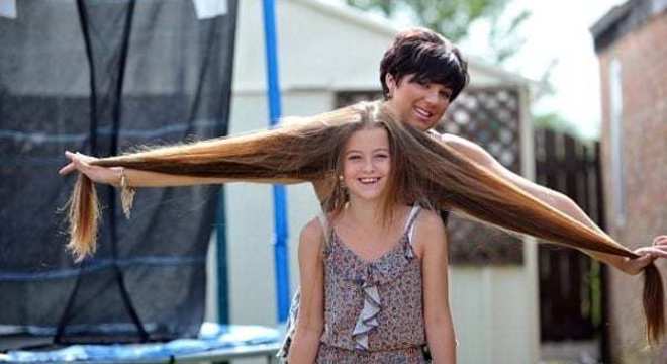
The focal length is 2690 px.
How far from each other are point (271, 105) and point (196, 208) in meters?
0.88

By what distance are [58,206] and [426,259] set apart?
159 inches

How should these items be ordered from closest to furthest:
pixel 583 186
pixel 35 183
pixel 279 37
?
pixel 35 183, pixel 279 37, pixel 583 186

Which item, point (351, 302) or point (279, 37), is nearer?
point (351, 302)

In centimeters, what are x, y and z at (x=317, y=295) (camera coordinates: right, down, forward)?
(-4, 29, 677)

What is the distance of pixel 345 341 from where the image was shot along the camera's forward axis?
661 cm

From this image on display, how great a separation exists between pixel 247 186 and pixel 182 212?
584 centimetres

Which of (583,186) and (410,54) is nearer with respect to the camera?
(410,54)

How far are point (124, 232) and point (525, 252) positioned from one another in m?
7.01

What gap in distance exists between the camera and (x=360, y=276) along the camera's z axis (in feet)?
21.7

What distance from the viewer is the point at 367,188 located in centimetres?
664

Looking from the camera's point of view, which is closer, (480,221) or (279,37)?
(480,221)

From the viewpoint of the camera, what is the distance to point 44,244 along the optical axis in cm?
1052

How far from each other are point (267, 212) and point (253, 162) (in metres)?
9.79

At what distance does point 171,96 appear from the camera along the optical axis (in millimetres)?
10852

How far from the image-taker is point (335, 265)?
6715 millimetres

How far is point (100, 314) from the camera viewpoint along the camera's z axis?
10797 millimetres

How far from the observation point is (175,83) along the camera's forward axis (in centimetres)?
1087

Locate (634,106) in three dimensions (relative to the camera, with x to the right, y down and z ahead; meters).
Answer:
(2.34, -0.59, 20.89)

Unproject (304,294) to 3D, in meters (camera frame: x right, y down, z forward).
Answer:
(-0.07, 0.28, 6.79)

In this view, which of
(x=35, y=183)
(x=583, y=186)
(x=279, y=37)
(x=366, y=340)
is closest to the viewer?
(x=366, y=340)

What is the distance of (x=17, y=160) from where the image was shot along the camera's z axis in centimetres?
1052

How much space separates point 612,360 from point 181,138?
10274 mm
